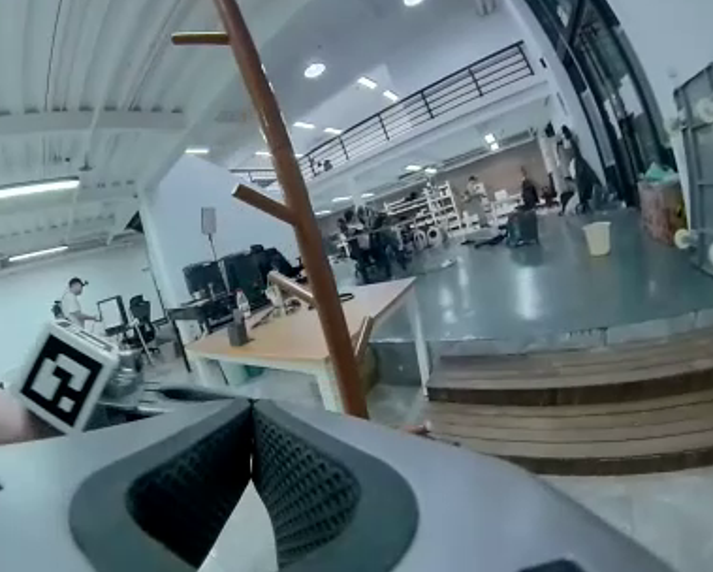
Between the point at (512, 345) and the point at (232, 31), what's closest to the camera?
the point at (232, 31)
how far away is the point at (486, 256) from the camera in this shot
386.4 centimetres
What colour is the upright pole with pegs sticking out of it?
Reddish brown
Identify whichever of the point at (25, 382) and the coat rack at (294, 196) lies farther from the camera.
the coat rack at (294, 196)
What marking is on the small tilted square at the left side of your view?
It has a black-and-white square marker pattern, like a fiducial tag.
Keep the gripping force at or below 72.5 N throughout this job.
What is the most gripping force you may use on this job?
72.5 N
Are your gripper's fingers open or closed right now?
They look closed, with their tips meeting.
